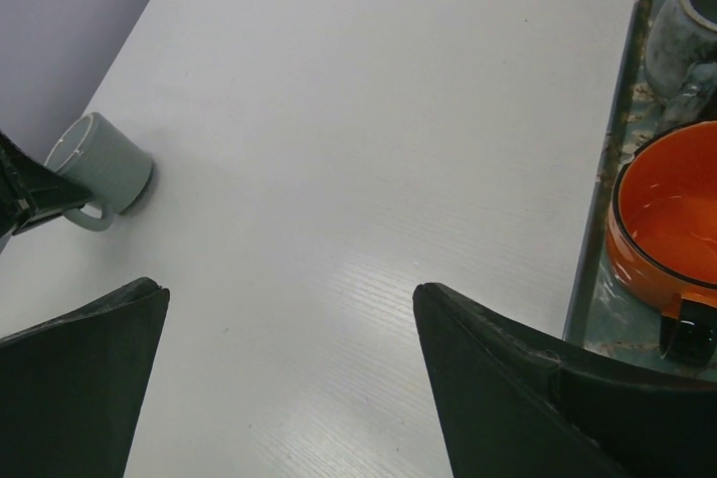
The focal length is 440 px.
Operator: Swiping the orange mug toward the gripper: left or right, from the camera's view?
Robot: Left
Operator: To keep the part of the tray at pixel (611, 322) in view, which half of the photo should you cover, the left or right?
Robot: Left
